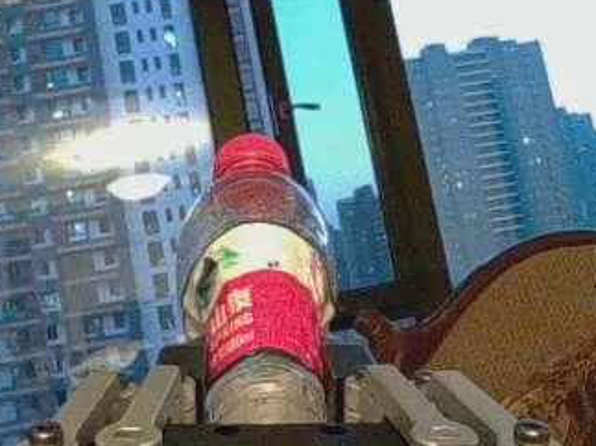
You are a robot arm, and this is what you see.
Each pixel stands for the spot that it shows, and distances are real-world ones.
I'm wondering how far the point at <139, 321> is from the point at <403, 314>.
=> ~0.80 m
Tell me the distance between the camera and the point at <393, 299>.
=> ~2.27 m
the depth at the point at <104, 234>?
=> ~2.16 m
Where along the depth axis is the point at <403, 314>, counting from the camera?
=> ~2.27 m
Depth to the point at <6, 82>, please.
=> ~2.15 m
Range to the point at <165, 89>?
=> ~2.26 m
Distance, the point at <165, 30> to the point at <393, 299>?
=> ~1.11 m
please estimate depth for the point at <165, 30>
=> ~2.28 m
